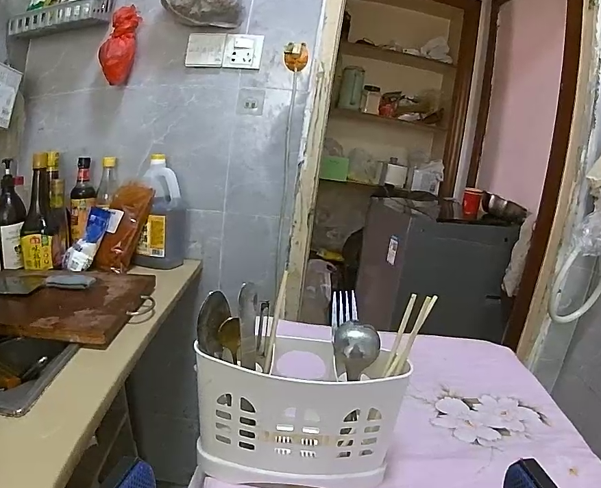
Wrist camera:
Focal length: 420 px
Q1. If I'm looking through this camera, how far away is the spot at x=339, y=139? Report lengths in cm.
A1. 227.9cm

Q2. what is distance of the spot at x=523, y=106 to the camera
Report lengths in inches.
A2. 61.8in

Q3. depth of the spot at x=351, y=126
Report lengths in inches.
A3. 89.3in

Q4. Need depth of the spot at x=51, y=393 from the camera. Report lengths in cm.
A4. 41.8cm

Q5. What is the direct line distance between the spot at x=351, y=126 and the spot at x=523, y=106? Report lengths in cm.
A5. 95.8cm

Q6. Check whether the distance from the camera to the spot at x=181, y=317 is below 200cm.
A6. yes

